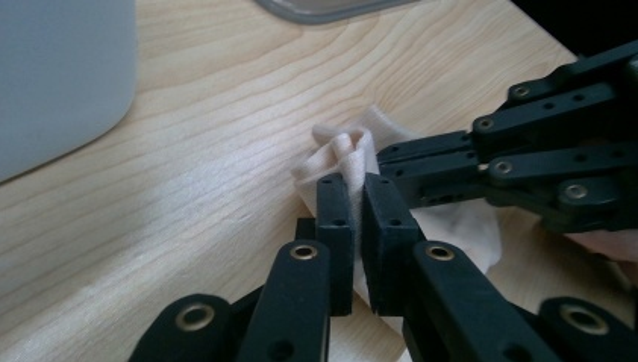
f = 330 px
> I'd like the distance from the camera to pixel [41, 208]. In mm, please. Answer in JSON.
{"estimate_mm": 105}
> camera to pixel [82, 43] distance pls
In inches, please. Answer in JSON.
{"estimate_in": 3.4}
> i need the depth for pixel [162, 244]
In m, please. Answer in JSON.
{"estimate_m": 0.114}
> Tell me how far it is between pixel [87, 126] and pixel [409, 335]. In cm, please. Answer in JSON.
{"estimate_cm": 11.9}
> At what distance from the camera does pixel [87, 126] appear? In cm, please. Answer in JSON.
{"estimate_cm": 11.1}
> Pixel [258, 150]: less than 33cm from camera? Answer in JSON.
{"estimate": true}
